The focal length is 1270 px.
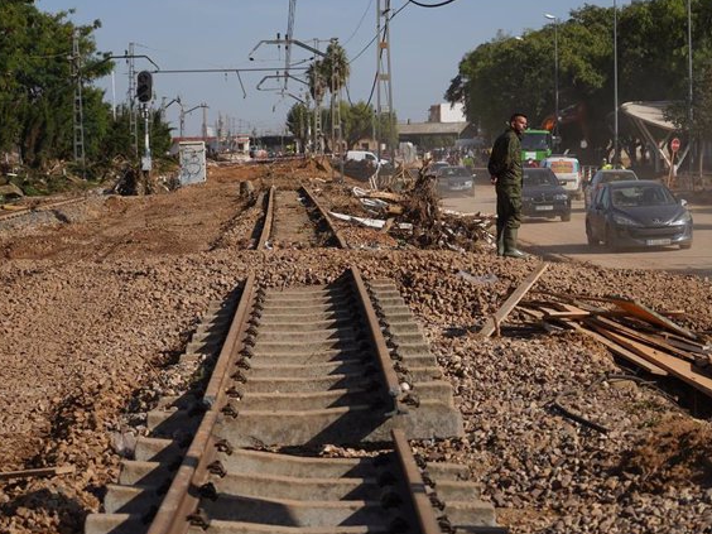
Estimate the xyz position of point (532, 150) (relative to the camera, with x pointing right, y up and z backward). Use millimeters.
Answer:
(8544, 5635, -61570)

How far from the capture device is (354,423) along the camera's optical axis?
25.1ft

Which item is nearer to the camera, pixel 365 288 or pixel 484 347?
pixel 484 347

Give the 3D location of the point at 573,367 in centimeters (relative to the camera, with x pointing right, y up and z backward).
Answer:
(158, -73, -921)

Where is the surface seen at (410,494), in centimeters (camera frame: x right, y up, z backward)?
(25, -103, -576)

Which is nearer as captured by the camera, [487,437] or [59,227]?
[487,437]

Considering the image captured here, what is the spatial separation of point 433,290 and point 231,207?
22644 mm

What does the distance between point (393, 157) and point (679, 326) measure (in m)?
34.2

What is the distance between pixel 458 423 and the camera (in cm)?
751

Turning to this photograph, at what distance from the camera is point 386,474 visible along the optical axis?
628 cm

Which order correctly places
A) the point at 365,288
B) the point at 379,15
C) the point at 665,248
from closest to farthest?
the point at 365,288 < the point at 665,248 < the point at 379,15

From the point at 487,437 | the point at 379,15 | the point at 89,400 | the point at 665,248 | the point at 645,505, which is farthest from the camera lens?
the point at 379,15

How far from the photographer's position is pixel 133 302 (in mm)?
13042

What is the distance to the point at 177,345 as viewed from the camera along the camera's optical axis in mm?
10821

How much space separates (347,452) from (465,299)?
5.23 metres

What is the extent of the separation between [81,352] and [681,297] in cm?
670

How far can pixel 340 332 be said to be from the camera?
10.4 meters

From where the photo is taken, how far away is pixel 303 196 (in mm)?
37373

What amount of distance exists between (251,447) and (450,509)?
2.00 m

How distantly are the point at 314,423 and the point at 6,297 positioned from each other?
23.4 feet

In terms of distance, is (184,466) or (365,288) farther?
(365,288)

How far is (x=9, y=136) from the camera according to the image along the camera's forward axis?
62950mm

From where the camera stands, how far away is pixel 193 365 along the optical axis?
939 cm
